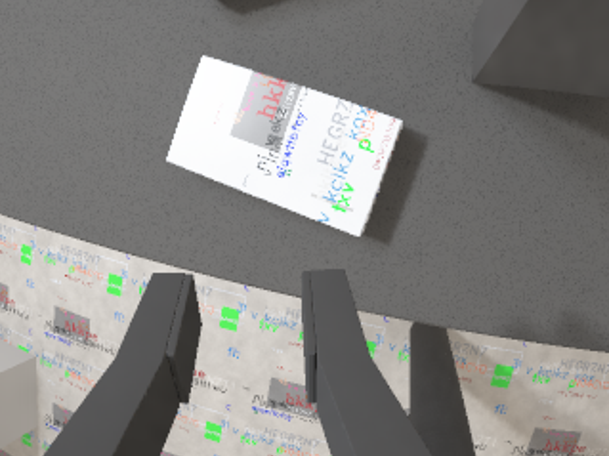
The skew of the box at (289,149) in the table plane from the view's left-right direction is 20 degrees.
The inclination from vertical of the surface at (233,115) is 90 degrees.
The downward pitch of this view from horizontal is 77 degrees.
